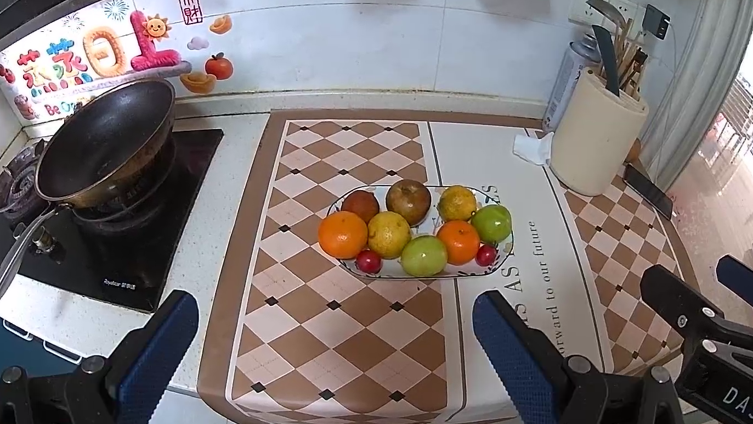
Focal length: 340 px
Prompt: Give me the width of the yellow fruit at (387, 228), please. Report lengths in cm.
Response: That'd be about 5.6 centimetres.

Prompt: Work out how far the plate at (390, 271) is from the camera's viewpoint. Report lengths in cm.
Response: Around 44.4 centimetres.

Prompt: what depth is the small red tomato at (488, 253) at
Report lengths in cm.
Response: 42.2 centimetres.

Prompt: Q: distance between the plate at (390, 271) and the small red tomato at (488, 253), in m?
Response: I get 0.138 metres.

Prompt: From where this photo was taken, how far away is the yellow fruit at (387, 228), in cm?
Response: The yellow fruit at (387, 228) sits about 42.4 centimetres away.

